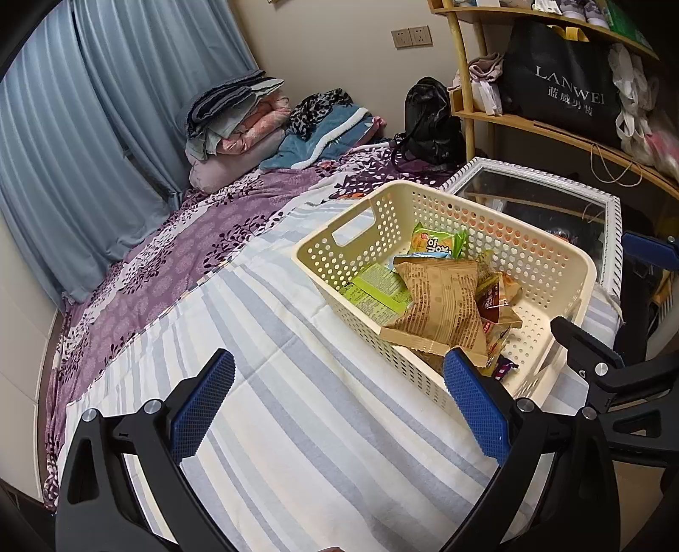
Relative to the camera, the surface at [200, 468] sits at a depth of 0.235 m.
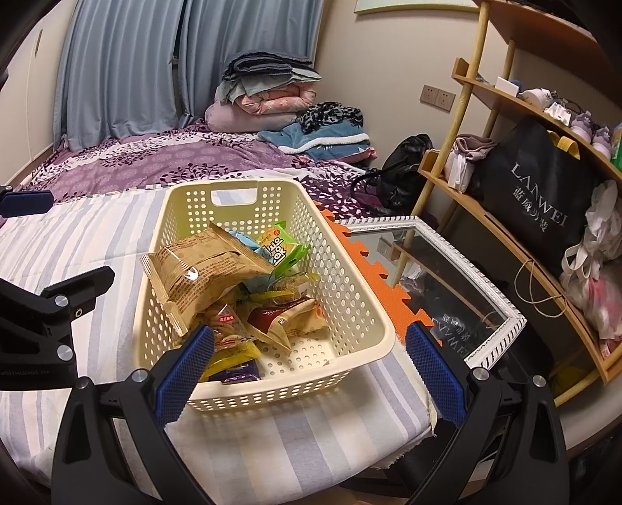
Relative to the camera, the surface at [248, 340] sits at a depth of 0.190 m.
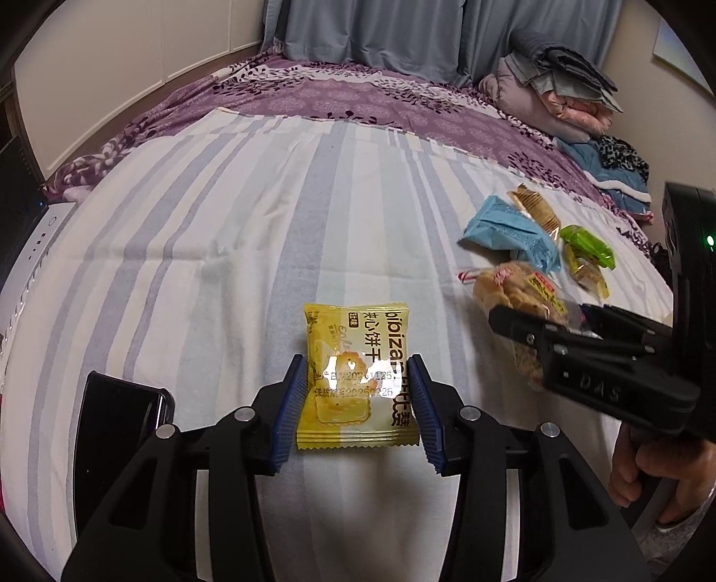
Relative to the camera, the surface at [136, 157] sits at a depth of 0.275 m.
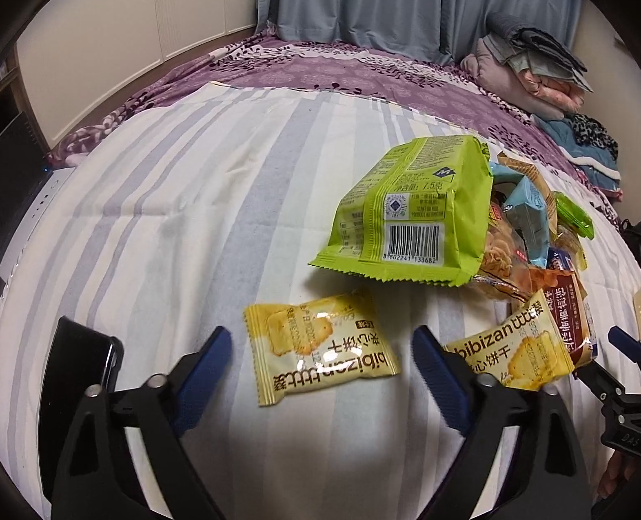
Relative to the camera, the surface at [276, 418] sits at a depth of 0.104 m.
